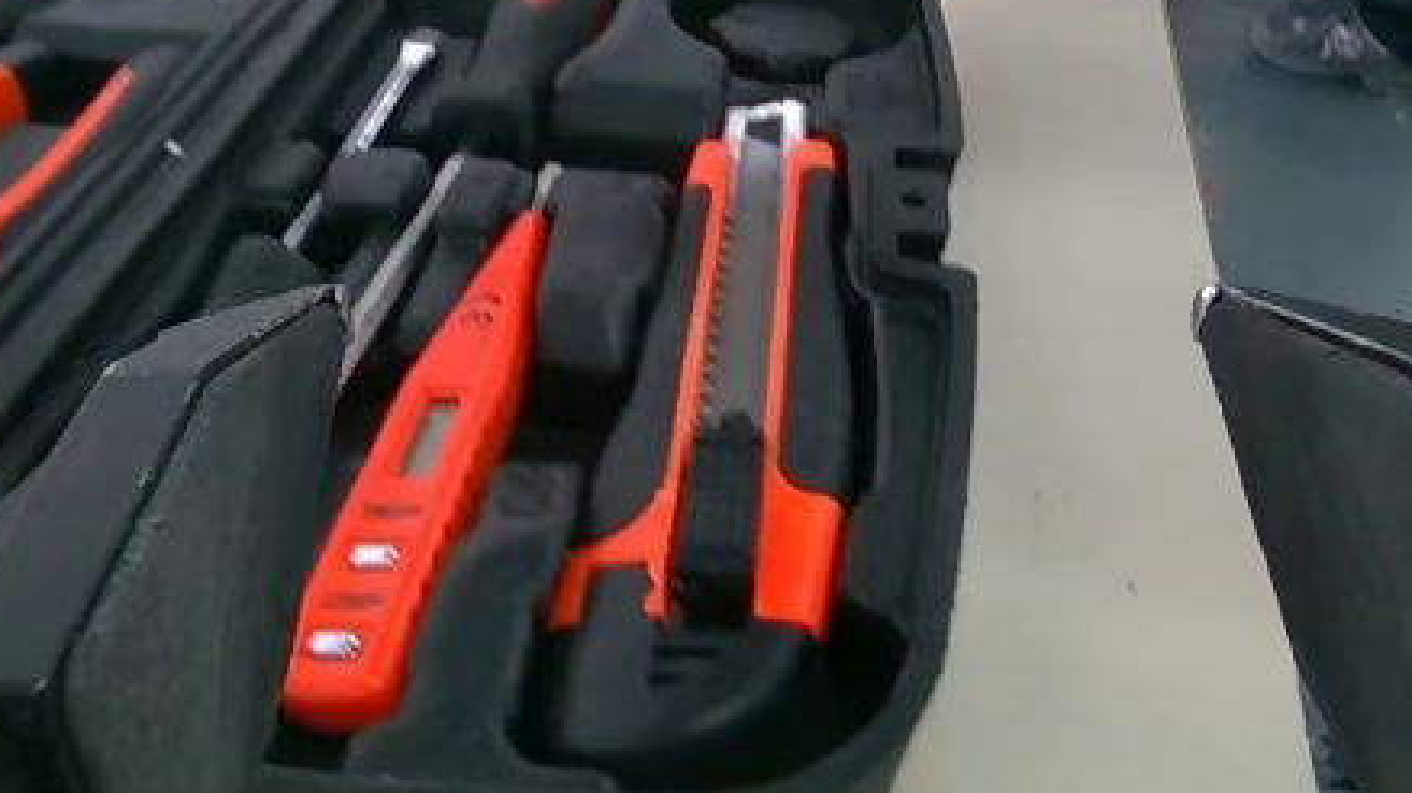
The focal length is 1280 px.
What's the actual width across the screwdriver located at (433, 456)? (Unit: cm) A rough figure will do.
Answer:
About 2cm.
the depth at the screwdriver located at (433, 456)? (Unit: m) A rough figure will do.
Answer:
About 0.19m.
